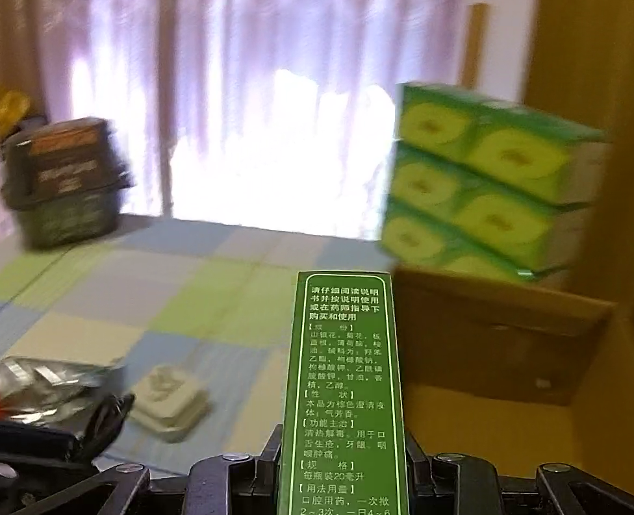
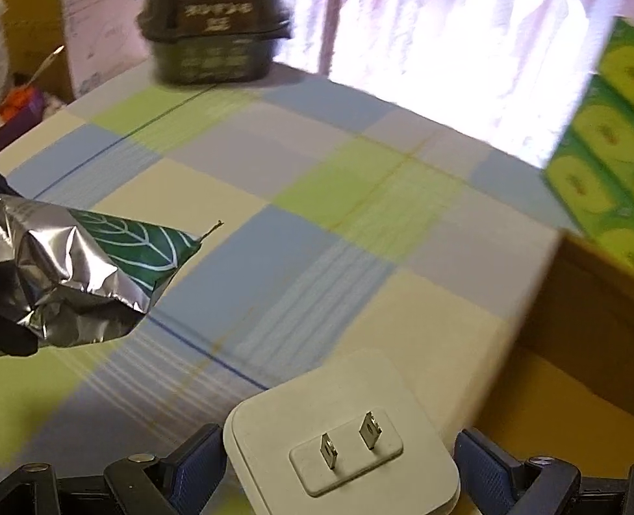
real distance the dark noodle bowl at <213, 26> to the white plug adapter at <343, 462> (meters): 0.59
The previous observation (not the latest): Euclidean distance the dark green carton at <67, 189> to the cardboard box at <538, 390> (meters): 0.64
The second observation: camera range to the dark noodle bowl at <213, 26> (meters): 0.57
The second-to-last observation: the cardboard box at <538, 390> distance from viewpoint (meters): 0.43
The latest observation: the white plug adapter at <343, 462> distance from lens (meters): 0.12
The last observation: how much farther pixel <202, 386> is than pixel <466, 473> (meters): 0.23
